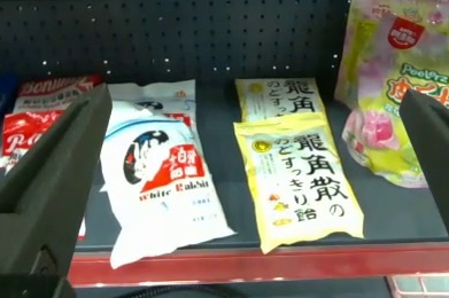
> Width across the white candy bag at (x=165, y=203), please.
It measures about 12.2cm.
